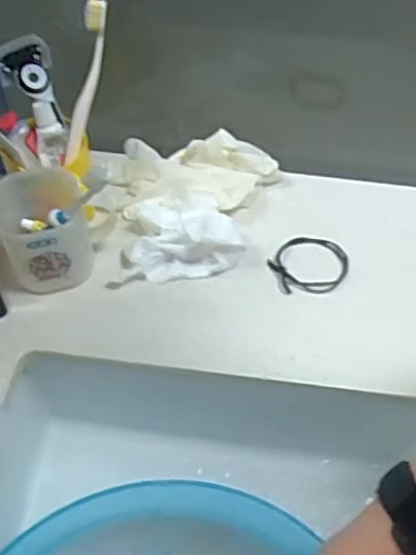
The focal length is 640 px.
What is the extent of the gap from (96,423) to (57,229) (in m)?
0.212

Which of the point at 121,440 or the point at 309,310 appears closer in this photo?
the point at 309,310

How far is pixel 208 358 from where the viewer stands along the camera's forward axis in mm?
521

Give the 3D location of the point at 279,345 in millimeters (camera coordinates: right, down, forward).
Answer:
(60, 57, 529)

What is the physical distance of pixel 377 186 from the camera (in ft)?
2.077

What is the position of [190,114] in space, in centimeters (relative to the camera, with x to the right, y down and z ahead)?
(-1.9, -17.9, 69.9)

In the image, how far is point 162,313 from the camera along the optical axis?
549mm

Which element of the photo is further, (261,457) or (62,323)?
(261,457)

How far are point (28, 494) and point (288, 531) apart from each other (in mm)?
264

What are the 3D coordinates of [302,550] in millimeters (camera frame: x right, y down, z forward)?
(70, 200, 472)

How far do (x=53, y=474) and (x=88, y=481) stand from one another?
0.110ft

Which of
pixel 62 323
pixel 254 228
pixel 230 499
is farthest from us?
pixel 254 228

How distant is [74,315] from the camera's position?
537mm

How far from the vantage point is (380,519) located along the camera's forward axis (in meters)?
0.386

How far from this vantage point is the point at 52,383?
61.2 centimetres

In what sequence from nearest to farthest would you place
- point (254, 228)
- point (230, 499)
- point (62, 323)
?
point (230, 499) → point (62, 323) → point (254, 228)

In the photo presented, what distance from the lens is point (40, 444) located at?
613mm

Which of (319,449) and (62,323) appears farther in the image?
(319,449)

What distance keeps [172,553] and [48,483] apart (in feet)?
0.497

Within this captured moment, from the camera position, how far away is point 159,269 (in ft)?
1.850

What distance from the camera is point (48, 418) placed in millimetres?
613

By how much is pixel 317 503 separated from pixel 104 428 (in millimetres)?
214

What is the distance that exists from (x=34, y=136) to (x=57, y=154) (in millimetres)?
25
